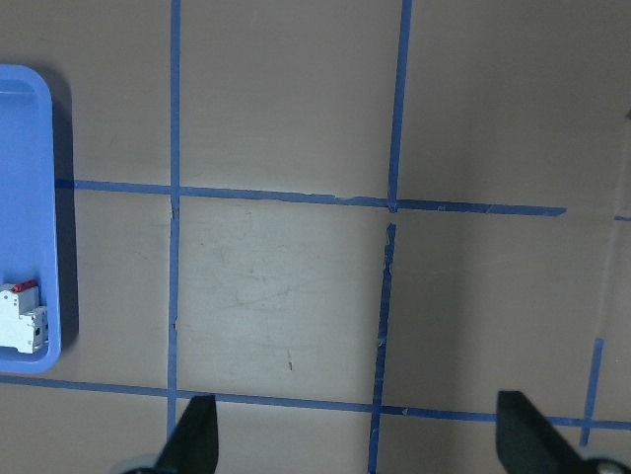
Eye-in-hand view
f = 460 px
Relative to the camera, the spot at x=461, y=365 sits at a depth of 521 mm.
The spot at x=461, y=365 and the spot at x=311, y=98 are 342 mm apart.
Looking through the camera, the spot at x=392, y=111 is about 485 mm away.
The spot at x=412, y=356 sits 522 mm from the camera.
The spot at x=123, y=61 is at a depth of 492 mm.
